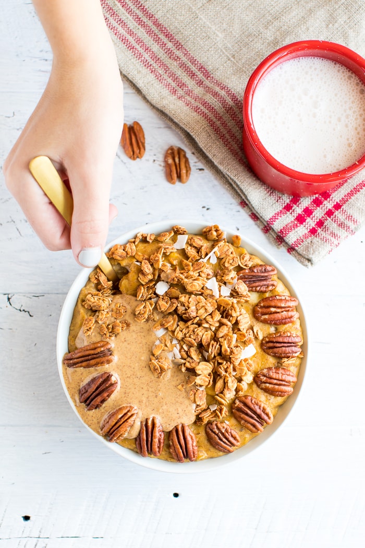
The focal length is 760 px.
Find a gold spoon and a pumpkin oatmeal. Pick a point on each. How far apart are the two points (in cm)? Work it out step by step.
Gold spoon: pixel (62, 200), depth ≈ 41.0 cm
Pumpkin oatmeal: pixel (183, 346), depth ≈ 45.3 cm
Difference in the image plane ≈ 10.6 cm
Depth difference = 45.3 − 41.0 = 4.3 cm
Straight-line distance = √(difference in the image plane² + depth difference²) = √(10.6² + 4.3²) = 11.4 cm
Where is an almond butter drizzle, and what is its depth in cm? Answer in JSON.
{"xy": [134, 377], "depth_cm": 45.6}
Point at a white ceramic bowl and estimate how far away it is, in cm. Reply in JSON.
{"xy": [157, 461], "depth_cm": 46.6}
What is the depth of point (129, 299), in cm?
46.6
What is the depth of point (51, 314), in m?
0.528
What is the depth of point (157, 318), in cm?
46.1
